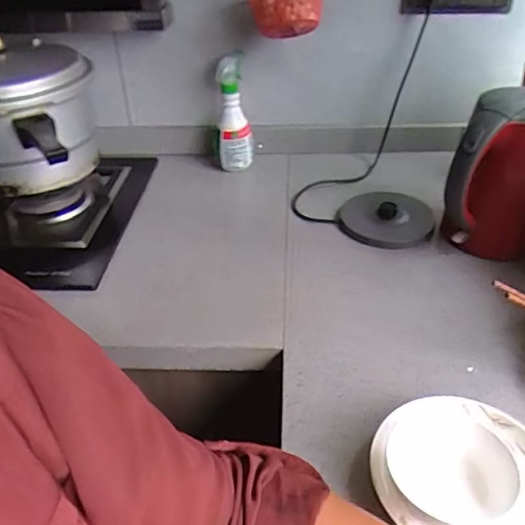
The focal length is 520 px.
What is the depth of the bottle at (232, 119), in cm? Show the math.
Opposite edges: (232, 53), (236, 171)
Real span: about 24.2 cm
Span in the image = sqrt((236 - 232)^2 + (171 - 53)^2) = 118 px
Depth = focal length * real span / span in the image = 520 * 24.2 / 118 = 106.6 cm
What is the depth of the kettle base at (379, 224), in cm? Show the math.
Opposite edges: (336, 220), (435, 220)
Real span: about 17.8 cm
Span in the image = 435 - 336 = 99 px
Depth = focal length * real span / span in the image = 520 * 17.8 / 99 = 93.5 cm
